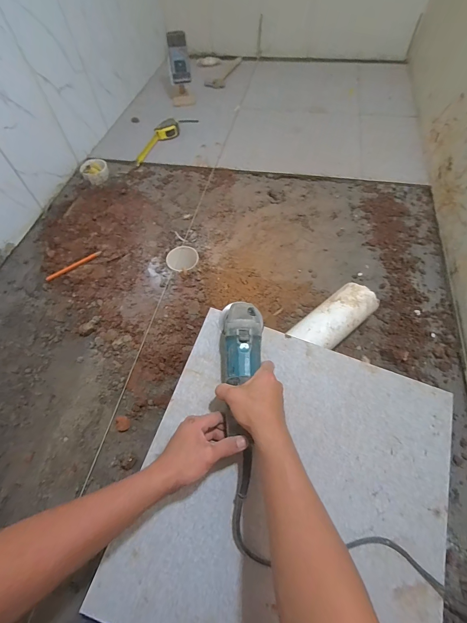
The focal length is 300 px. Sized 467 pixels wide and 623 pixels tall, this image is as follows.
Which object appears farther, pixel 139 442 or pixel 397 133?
pixel 397 133

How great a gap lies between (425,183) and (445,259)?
0.364 meters

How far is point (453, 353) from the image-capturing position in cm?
66.7

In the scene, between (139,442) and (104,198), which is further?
(104,198)

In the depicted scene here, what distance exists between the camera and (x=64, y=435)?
61.0 centimetres

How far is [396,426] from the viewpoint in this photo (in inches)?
21.11

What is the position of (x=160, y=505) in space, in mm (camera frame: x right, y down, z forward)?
(-114, 305, 465)

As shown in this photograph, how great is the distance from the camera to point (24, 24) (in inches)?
31.26

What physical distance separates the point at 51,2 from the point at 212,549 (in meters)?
1.448

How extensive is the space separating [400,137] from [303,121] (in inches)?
14.59

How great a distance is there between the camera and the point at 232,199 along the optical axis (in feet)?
3.214

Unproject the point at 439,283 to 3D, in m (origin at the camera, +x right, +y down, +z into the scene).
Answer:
(0.547, -0.074, 0.787)

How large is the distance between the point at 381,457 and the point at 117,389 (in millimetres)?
537

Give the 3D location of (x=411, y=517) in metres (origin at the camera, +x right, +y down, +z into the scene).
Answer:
(0.290, 0.334, 0.481)

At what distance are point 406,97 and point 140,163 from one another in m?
1.114

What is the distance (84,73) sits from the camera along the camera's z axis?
1.005 meters

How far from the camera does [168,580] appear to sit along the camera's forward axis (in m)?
0.432

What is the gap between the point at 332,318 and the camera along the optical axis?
62.6 centimetres

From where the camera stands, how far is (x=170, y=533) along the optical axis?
0.454 metres

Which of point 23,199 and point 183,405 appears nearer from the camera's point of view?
point 183,405

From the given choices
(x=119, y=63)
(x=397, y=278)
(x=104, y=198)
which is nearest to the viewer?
(x=397, y=278)

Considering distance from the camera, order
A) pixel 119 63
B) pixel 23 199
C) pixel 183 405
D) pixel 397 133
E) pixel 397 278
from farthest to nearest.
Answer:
pixel 119 63 → pixel 397 133 → pixel 23 199 → pixel 397 278 → pixel 183 405

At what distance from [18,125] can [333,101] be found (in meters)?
1.185
